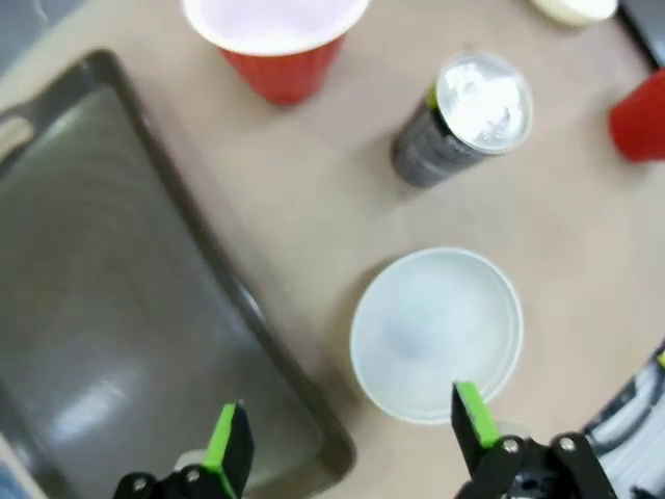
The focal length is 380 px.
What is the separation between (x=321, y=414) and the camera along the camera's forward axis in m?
0.246

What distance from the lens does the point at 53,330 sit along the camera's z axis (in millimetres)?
232

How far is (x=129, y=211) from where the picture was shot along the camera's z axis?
0.234 m

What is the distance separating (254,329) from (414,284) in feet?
0.370

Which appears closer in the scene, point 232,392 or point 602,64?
point 232,392

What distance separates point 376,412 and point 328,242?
137mm

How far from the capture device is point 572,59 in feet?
1.016

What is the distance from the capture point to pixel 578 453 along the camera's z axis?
3.13 inches

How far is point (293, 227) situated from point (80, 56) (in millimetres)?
246

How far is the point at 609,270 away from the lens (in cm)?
30.9

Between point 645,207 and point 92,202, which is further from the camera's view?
point 645,207

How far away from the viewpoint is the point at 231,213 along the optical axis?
0.872ft

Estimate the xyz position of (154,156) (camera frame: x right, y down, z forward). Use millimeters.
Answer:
(-116, -69, 233)

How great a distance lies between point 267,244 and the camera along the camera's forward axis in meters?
0.269

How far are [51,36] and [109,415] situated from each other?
13.36 inches

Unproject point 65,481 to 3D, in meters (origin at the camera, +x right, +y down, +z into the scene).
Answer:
(-0.227, 0.197, 0.232)

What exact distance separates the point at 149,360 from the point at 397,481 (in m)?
0.223

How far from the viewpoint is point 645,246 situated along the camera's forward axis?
0.324 m

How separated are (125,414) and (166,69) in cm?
27.1

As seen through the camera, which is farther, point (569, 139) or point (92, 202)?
point (569, 139)

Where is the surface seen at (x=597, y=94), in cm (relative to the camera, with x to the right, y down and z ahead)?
(30.4, -18.2, 31.4)
